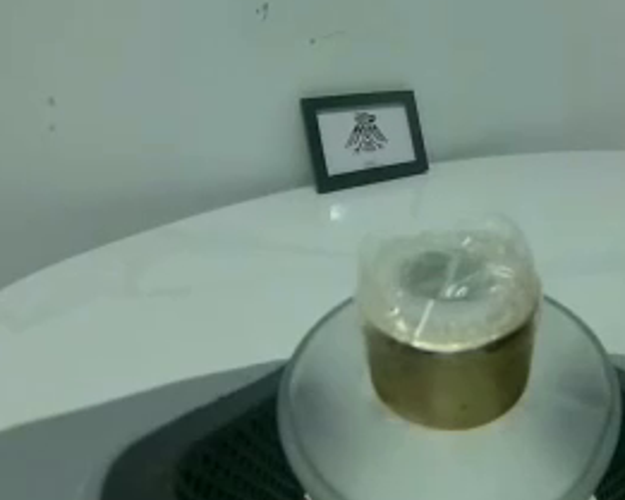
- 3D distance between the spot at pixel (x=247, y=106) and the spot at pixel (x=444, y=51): 0.276 metres
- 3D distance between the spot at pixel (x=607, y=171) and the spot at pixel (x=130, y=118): 0.634 metres
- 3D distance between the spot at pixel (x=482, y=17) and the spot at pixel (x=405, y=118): 0.202 metres
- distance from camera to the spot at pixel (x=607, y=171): 0.399 metres
